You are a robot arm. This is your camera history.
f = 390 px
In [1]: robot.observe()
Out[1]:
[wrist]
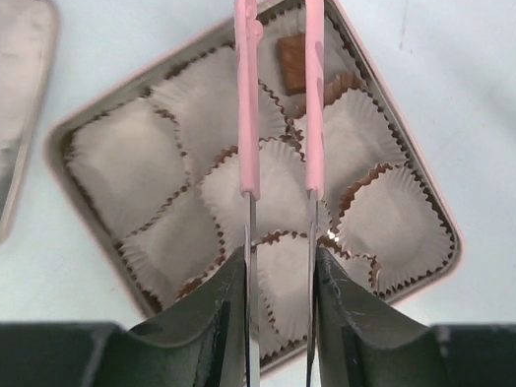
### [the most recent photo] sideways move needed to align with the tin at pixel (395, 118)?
Right by 6.4 centimetres

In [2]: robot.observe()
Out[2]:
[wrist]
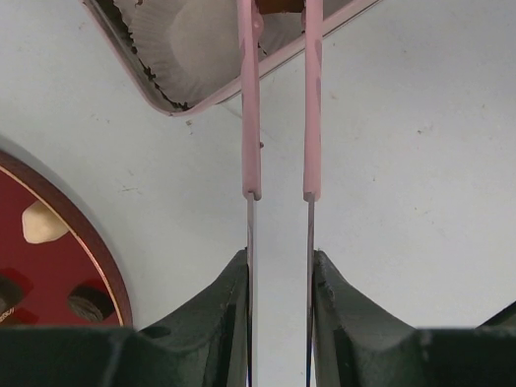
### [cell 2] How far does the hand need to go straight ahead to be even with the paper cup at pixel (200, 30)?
About 13.7 centimetres

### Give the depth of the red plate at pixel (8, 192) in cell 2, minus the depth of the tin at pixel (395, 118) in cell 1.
6.6 centimetres

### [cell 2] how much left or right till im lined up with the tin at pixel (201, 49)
Left by 4.7 centimetres

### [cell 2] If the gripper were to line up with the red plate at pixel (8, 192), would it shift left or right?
Left

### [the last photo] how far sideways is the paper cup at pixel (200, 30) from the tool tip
Left by 4.7 centimetres

